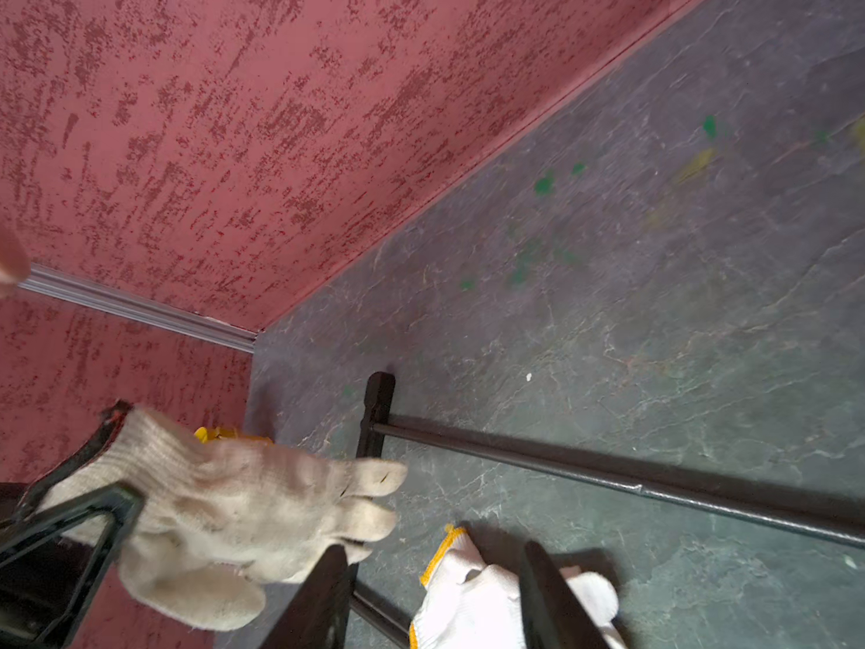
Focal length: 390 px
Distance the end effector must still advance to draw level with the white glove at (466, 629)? 12.4 cm.
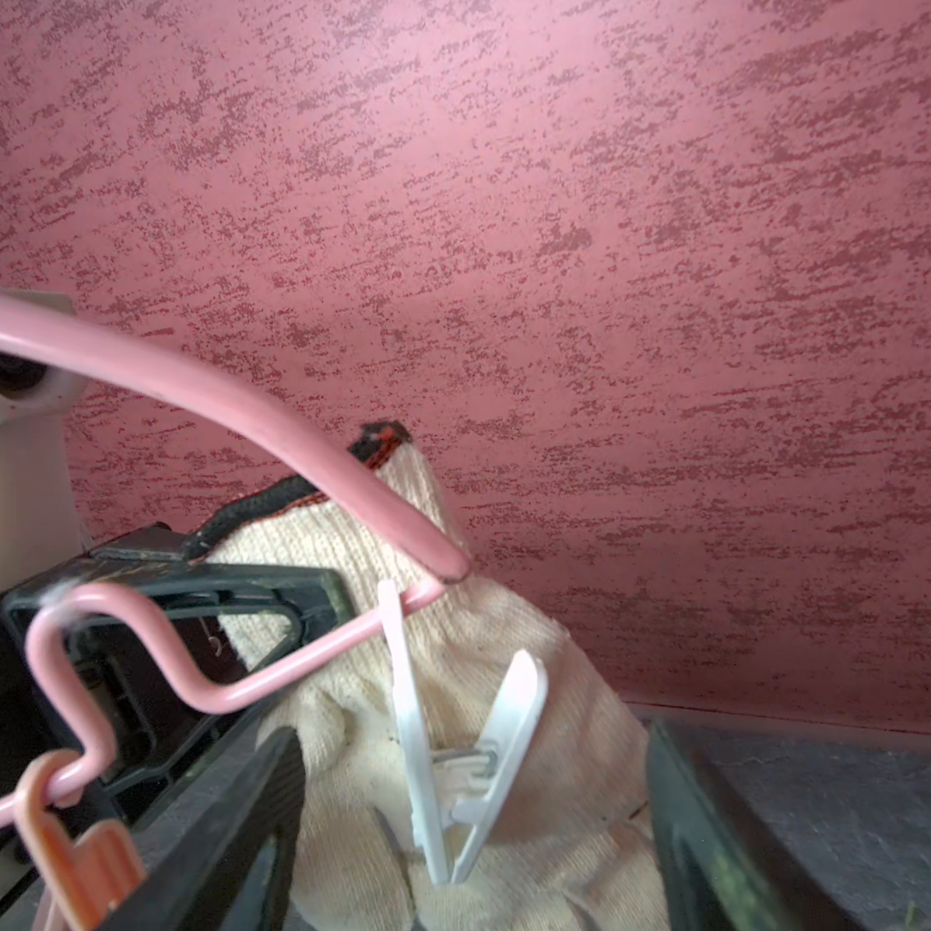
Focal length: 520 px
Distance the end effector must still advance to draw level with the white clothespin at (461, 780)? 2.1 cm.
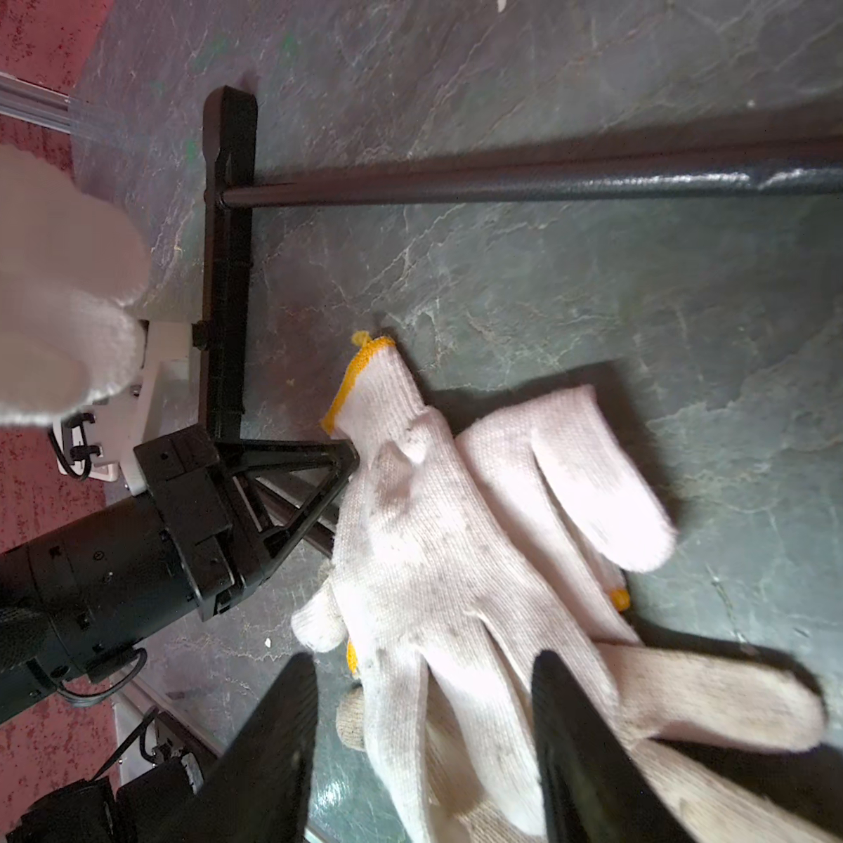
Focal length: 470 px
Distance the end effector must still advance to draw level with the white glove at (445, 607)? 6.6 cm.
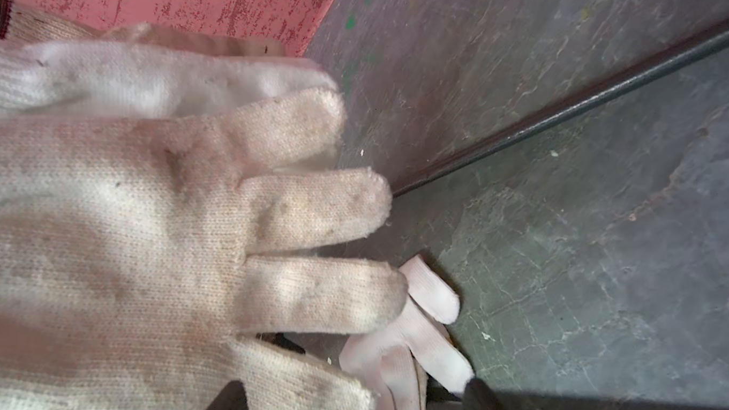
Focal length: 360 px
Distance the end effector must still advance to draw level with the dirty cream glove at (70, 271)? 3.2 cm.
